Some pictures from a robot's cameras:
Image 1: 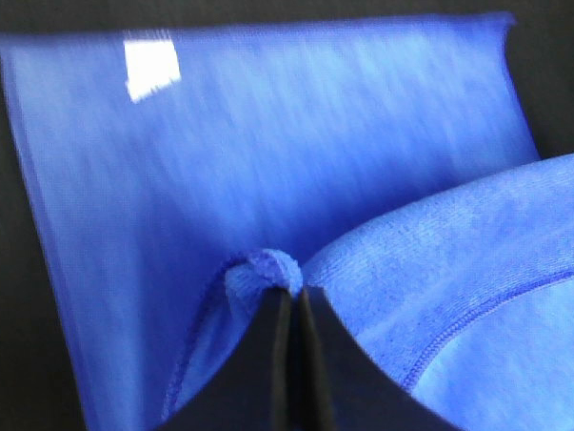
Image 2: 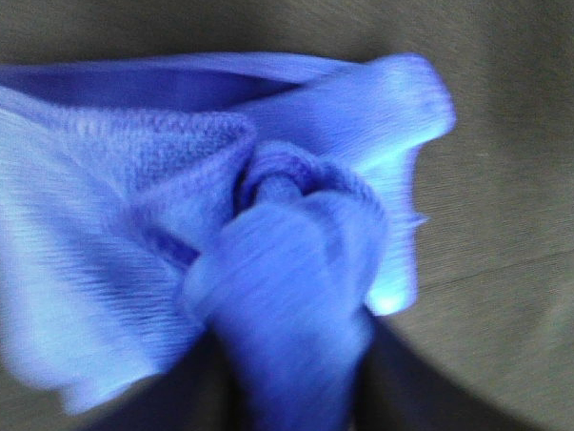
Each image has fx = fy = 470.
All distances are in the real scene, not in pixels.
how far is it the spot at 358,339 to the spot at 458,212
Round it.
18 cm
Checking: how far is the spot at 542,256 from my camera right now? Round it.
28 cm
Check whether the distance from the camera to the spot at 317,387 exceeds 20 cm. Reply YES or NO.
NO
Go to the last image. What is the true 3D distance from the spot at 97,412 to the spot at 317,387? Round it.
16 cm
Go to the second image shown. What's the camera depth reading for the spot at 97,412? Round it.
21 cm
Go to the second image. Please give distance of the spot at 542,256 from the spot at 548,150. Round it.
6 cm
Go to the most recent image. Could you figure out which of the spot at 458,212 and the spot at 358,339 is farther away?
the spot at 458,212
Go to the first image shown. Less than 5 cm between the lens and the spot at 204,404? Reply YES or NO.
NO
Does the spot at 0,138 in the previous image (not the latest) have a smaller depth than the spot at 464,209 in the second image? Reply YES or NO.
YES
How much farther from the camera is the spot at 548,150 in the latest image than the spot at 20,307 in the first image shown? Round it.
7 cm
